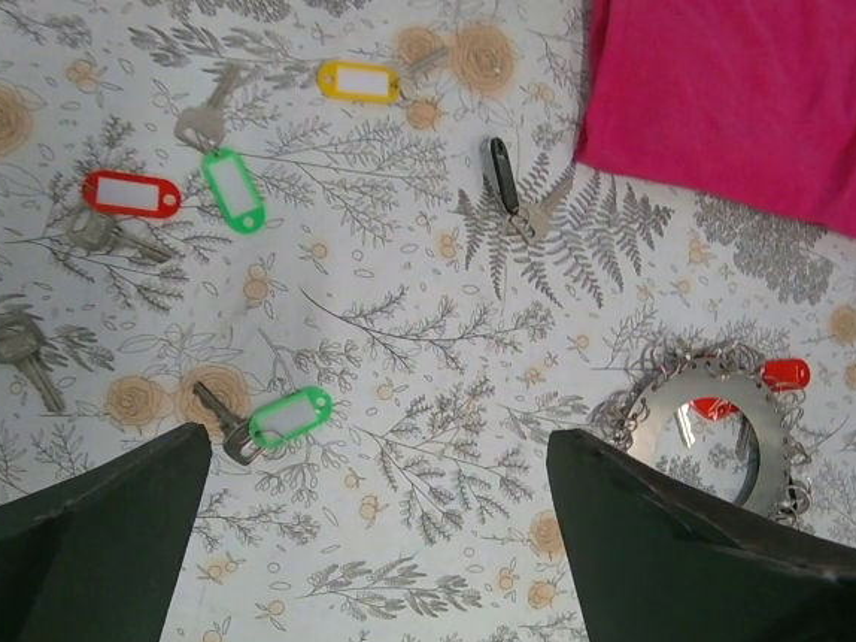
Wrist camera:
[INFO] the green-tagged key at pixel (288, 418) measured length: 5 cm
